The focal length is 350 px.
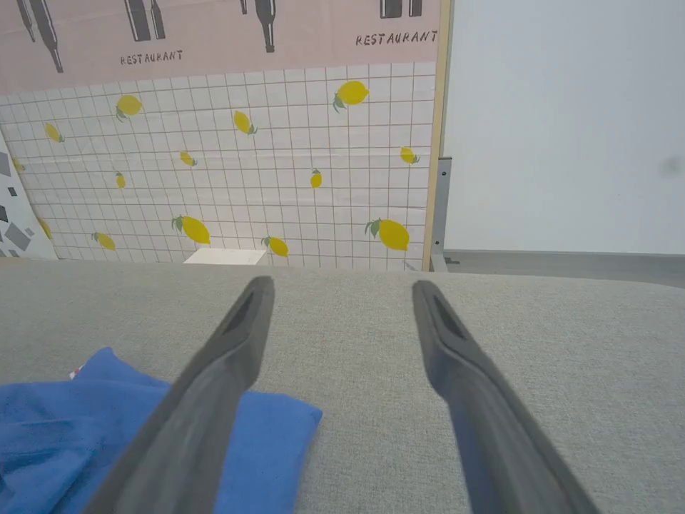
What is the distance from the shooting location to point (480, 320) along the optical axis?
0.35 metres

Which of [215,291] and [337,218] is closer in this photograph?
[215,291]

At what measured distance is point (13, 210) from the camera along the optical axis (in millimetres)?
1017

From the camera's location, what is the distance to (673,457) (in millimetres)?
223

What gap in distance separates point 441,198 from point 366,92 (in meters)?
0.36

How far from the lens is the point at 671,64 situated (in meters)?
0.77

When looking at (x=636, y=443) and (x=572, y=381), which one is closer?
(x=636, y=443)

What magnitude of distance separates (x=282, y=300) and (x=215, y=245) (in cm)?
65.8

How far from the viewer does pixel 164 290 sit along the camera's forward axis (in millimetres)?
410

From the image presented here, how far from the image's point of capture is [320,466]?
21.9 cm

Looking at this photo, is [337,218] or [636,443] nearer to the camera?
[636,443]

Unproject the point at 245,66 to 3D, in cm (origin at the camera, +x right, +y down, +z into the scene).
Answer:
(-21.1, -41.3, 75.0)

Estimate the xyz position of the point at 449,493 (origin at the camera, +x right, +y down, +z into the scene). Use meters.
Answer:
(0.062, 0.137, 0.204)

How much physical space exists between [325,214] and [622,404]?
27.36 inches

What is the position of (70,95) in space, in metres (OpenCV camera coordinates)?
(-0.677, -0.404, 0.831)

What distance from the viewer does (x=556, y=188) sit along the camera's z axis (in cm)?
92.7

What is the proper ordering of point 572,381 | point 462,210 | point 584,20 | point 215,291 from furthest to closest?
1. point 462,210
2. point 584,20
3. point 215,291
4. point 572,381

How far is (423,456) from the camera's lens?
223mm

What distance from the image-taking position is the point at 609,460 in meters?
0.22

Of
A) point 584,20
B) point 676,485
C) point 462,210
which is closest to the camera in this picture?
point 676,485

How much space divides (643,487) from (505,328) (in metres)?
0.15

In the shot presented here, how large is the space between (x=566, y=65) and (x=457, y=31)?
261 millimetres

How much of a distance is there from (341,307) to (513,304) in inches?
7.12
